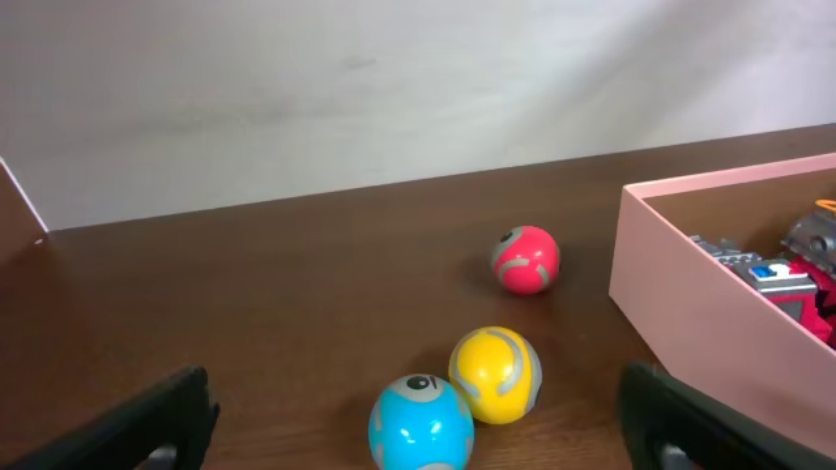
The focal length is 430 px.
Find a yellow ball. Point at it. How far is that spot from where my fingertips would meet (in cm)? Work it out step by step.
Where the fingertips would meet: at (416, 385), depth ~ 9.5 cm
Yellow ball: at (494, 360), depth ~ 24.9 cm
Forward = object depth - fingertip depth = 24.9 - 9.5 = 15.4 cm
Right of the fingertips ~ 4.4 cm
Down from the fingertips ~ 4.0 cm
Distance = sqrt(forward**2 + right**2 + down**2) = sqrt(15.4**2 + 4.4**2 + 4.0**2) = 16.5 cm
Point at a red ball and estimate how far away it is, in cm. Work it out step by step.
Pixel: (527, 252)
Edge pixels: (525, 226), (525, 294)
Size in pixels = 294 - 226 = 68 px
Real size ~ 5.8 cm
Distance from the camera = focal length * real size / size in pixels = 430 * 5.8 / 68 = 36.7 cm
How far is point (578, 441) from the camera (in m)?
0.254
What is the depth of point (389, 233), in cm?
49.9
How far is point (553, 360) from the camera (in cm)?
30.9
